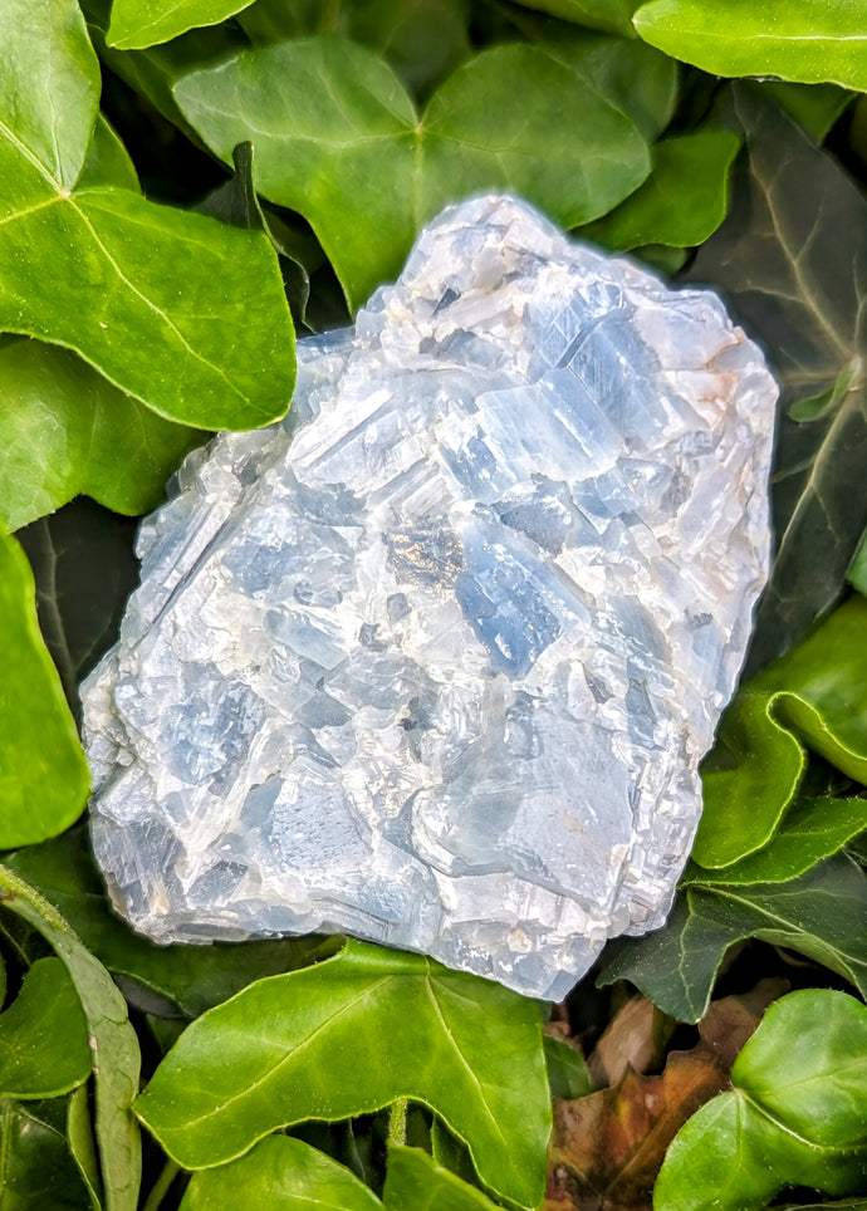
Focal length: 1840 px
The raw blue calcite specimen @ (447, 618) is how far from the camera? Answer in metres. Tell me briefly.
Answer: Somewhere near 0.216 meters.
Please check if the raw blue calcite specimen @ (447, 618)'s width goes beyond 0.2 meters. True or false?
Answer: False
What's the camera's distance to the lobed ivy leaf @ (405, 151)? Answer in metres. Tell me briefly.
Answer: I'd say 0.245 meters.
